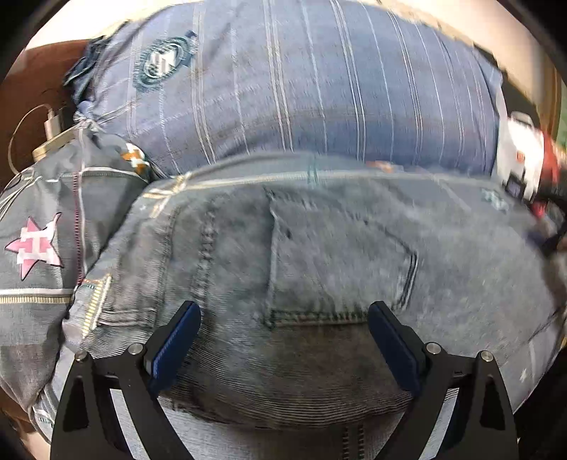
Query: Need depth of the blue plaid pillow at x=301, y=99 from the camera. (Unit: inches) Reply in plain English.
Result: Somewhere near 14.3 inches.
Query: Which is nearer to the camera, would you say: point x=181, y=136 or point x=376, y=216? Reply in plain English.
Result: Should be point x=376, y=216.
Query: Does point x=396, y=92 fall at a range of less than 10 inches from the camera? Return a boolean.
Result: false
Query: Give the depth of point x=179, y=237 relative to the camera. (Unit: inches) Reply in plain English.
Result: I'd estimate 7.3 inches.
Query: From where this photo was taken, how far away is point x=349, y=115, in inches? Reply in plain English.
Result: The camera is 15.0 inches from point x=349, y=115.
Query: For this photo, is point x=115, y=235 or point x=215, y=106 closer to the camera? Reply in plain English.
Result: Point x=115, y=235 is nearer the lens.
